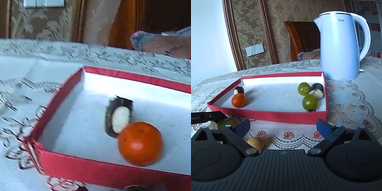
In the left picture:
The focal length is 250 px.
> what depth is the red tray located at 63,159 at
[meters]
0.182 m.
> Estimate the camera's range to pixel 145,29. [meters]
1.217 m.
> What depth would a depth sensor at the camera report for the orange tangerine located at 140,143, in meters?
0.215 m.
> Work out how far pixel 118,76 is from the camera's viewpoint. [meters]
0.350 m.
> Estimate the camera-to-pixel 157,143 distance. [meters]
0.218 m.
